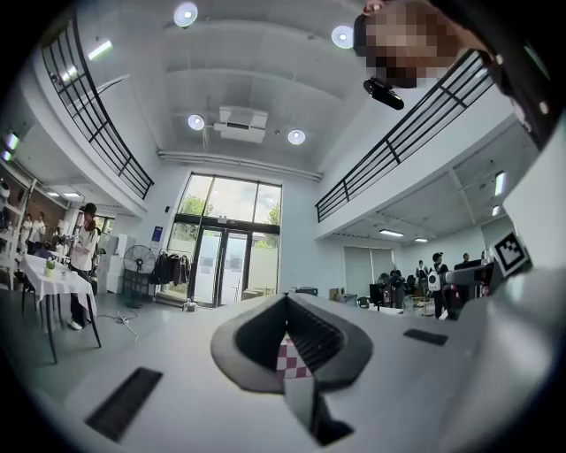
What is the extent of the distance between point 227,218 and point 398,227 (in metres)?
5.466

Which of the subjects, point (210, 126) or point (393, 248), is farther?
point (393, 248)

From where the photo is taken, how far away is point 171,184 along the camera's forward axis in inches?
144.91

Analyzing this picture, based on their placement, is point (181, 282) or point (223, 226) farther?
point (223, 226)

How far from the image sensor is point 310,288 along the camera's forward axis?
295.9 centimetres

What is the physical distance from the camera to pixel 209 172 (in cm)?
436.3

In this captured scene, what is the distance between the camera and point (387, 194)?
2040mm

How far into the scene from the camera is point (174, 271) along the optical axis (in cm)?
273.5

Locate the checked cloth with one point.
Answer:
(289, 358)

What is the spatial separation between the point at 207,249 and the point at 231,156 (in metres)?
3.163

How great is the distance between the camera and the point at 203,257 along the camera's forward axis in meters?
3.598

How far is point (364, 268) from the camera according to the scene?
4628 millimetres

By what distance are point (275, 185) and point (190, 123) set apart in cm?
353.5

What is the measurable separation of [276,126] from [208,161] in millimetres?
2691

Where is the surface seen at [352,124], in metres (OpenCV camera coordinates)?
(2.052, -3.051, 3.111)

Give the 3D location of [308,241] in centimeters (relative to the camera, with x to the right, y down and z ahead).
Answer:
(82.8, 47.4, 435.0)

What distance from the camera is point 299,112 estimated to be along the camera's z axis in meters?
3.547
